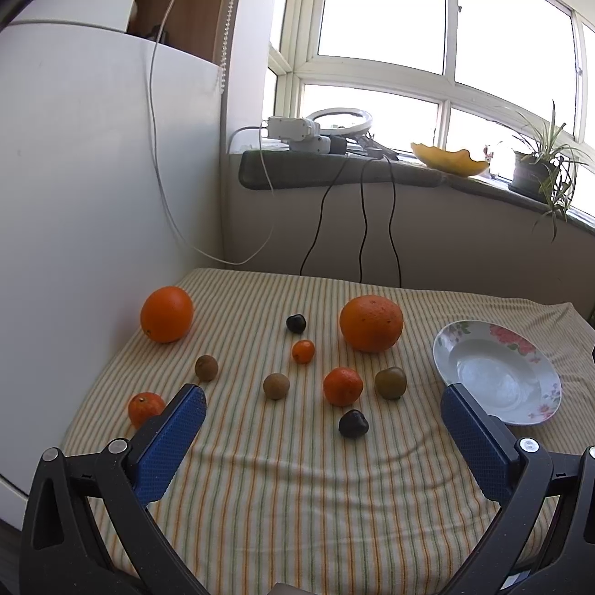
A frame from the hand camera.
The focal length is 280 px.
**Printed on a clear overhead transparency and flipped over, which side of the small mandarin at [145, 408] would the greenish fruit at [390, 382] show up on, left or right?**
left

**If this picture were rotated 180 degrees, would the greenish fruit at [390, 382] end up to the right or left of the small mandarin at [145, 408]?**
left

